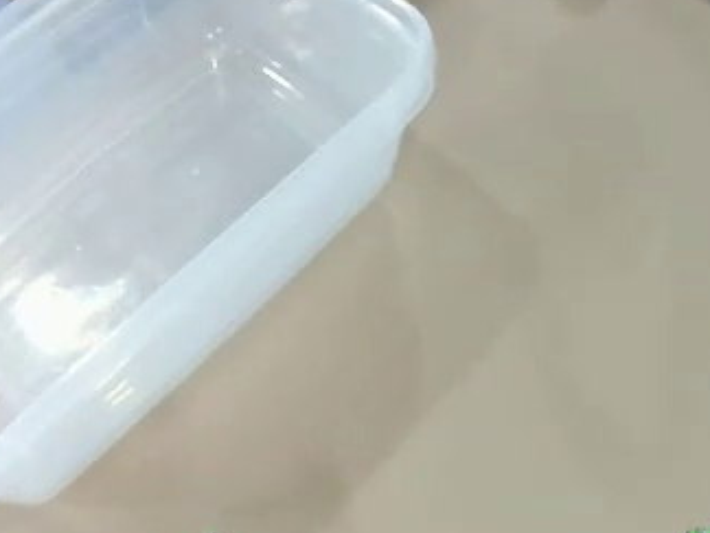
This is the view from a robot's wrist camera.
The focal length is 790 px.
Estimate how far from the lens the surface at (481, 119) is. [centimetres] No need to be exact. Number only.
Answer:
50
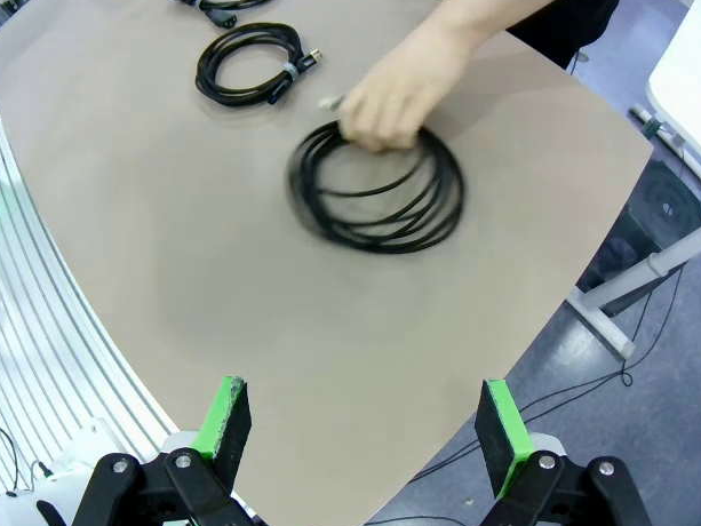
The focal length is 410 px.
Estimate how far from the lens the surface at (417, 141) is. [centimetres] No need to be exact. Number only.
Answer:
41
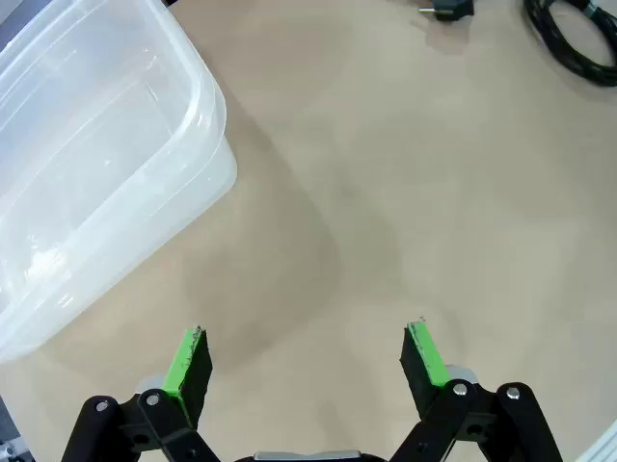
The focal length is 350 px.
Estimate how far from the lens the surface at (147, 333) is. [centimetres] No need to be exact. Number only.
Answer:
25
